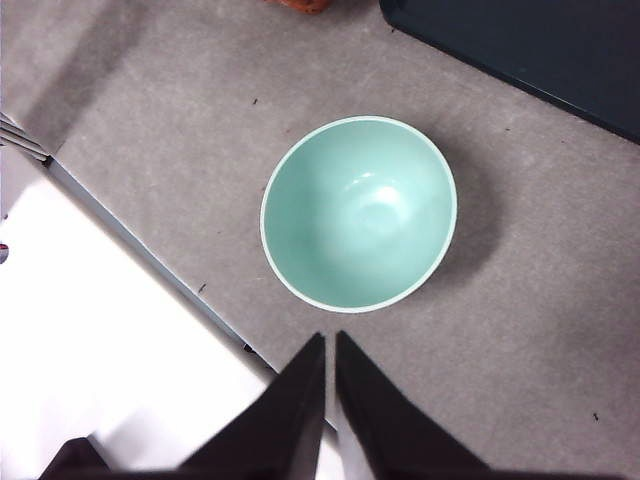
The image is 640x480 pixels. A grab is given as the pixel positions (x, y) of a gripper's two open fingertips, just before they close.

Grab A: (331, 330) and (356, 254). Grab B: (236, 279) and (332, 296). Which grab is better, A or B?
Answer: A

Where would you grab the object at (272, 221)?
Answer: [[260, 178], [355, 193]]

